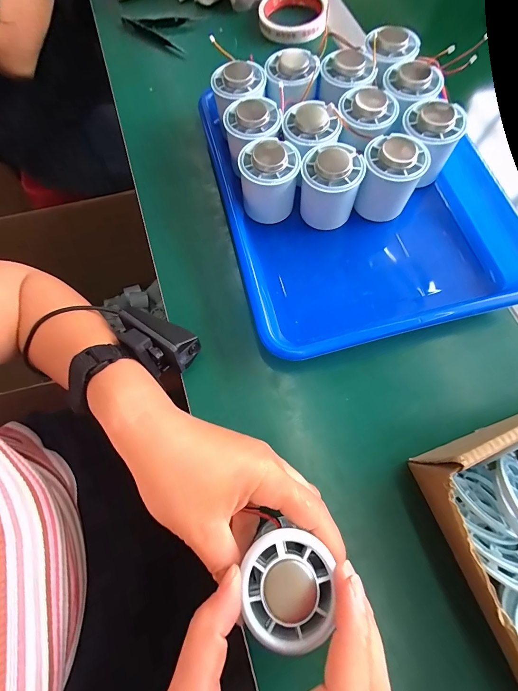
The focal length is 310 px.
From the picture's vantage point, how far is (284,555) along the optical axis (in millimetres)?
176

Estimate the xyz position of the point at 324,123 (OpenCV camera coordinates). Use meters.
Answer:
(0.059, -0.200, 0.275)

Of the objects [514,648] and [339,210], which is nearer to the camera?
[514,648]

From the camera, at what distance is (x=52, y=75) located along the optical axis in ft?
2.049

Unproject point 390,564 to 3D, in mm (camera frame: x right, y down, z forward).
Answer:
(94, 157, 219)

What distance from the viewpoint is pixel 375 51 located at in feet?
0.987

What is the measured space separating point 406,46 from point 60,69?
676 millimetres

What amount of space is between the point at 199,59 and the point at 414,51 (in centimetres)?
25.9

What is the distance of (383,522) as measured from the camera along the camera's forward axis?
22.6cm

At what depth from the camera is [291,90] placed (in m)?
0.299

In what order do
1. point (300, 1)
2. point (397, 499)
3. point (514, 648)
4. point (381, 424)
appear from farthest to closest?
point (300, 1)
point (381, 424)
point (397, 499)
point (514, 648)

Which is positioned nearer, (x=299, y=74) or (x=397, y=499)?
(x=397, y=499)

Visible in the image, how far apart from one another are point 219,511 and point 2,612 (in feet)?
0.411

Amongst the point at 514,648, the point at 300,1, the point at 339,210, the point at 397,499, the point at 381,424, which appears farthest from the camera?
the point at 300,1

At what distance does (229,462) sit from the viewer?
0.590 ft

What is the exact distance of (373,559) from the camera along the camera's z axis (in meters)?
0.221

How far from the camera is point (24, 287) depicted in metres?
0.281

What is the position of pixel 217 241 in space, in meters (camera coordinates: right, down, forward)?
(-0.043, -0.109, 0.319)

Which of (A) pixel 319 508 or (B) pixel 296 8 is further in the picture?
(B) pixel 296 8

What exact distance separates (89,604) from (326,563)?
0.327m

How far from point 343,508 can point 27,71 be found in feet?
2.448

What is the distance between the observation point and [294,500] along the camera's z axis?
0.181m

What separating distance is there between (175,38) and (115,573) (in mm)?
691
